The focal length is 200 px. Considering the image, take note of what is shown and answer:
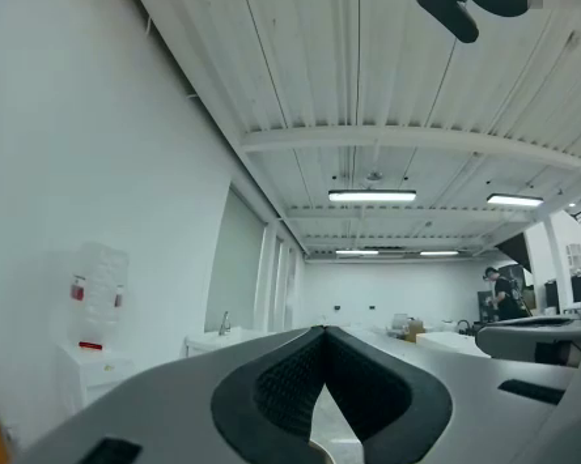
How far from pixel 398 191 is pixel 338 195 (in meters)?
0.802

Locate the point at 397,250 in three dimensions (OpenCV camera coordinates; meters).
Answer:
(2.796, 0.494, 4.668)

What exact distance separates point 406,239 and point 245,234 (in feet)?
12.903

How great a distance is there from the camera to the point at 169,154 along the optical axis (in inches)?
53.73

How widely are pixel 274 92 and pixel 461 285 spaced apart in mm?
6303

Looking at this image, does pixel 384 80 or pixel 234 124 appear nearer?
pixel 384 80

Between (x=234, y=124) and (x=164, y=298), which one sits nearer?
(x=164, y=298)

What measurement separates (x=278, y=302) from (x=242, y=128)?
3.513 meters

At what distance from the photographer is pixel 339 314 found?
4.896 meters

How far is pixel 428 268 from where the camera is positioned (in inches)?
180.94

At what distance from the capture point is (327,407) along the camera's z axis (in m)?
1.702

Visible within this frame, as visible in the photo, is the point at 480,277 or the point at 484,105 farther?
the point at 480,277

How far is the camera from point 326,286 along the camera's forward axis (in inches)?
204.30

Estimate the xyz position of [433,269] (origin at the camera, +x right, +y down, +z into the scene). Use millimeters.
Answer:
(3975, 1093, 4546)

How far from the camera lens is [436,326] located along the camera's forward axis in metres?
4.124

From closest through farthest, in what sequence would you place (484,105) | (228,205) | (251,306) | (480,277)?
(484,105), (228,205), (251,306), (480,277)

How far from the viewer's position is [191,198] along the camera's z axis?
1656mm

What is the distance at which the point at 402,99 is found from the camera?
4.581 ft

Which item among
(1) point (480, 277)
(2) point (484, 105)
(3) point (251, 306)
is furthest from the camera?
(1) point (480, 277)

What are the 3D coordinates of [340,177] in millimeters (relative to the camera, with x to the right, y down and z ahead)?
(708, -795, 2680)

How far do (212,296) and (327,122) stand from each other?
221.2cm

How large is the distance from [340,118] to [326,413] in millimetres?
3075

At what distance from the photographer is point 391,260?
16.055ft
